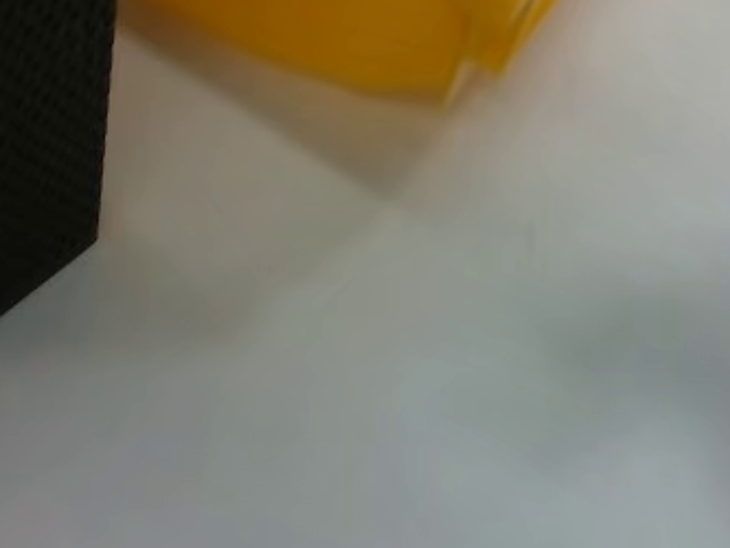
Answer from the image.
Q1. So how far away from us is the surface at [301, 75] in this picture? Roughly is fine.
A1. About 26 cm.

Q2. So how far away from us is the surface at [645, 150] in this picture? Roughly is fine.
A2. About 27 cm.

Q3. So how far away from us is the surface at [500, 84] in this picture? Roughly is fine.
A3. About 27 cm.

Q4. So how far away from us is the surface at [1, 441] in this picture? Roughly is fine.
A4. About 21 cm.

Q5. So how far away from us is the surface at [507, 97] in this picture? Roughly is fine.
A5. About 27 cm.

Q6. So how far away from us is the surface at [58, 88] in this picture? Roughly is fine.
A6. About 18 cm.

